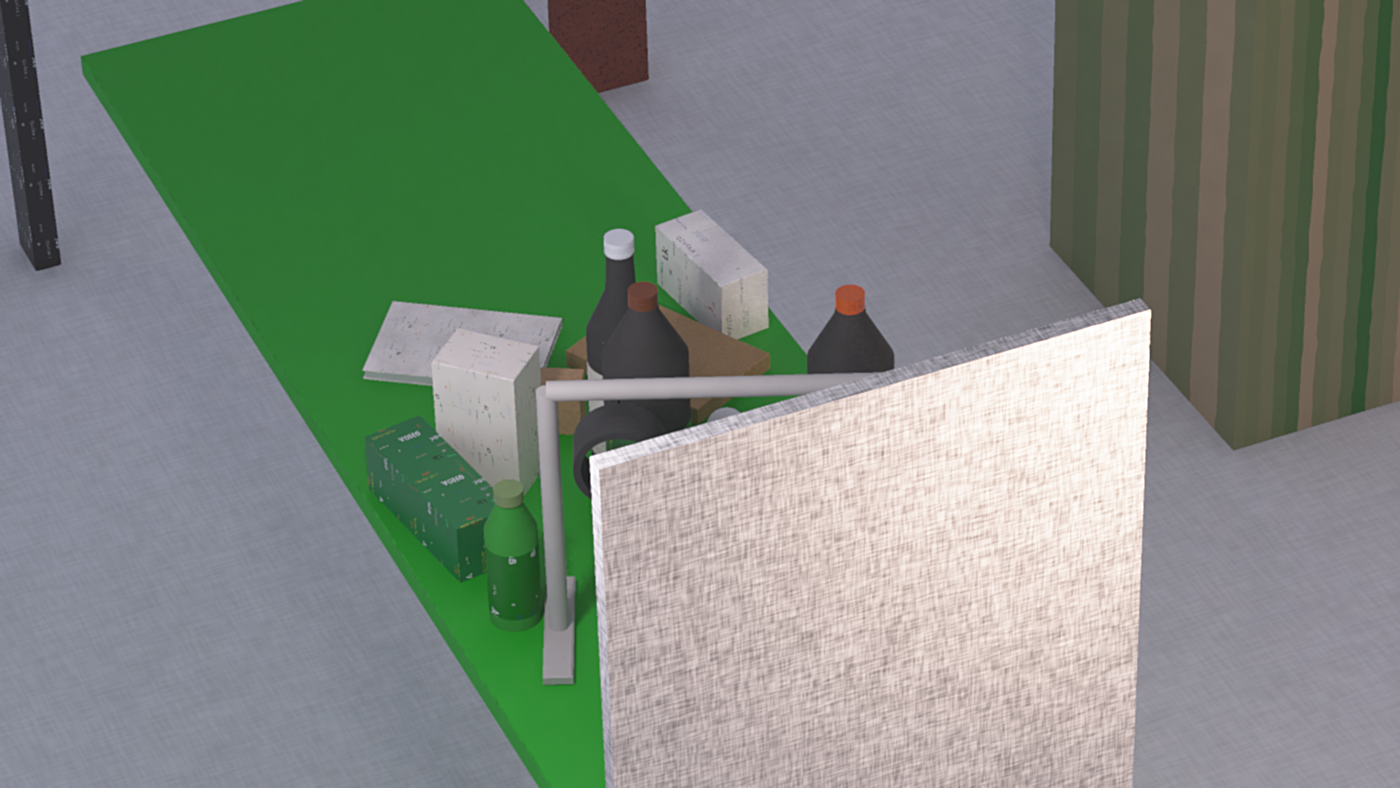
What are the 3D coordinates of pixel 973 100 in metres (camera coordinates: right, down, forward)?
(0.416, -0.446, 7.260)

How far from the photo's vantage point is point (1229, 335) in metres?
6.447

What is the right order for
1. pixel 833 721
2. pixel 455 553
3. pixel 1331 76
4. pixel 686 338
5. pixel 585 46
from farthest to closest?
pixel 585 46
pixel 1331 76
pixel 686 338
pixel 455 553
pixel 833 721

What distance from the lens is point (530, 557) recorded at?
15.653 feet

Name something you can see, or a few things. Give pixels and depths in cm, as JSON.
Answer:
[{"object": "box", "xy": [432, 493], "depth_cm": 489.0}]

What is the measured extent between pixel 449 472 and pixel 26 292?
2.135m

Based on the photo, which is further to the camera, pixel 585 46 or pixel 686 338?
pixel 585 46

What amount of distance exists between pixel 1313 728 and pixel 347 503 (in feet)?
4.455

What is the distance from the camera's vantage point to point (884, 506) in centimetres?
433.5

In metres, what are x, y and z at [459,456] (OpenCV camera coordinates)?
(-0.249, 0.065, 4.939)

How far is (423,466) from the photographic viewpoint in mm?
4927

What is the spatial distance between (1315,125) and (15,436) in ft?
6.052

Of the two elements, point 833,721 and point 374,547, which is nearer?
point 833,721

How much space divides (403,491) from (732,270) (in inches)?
19.06

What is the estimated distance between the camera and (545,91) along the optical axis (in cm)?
562.2

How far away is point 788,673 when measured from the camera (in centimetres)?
440.1

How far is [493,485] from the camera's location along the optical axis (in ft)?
16.379

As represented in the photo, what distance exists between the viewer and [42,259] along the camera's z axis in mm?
6945
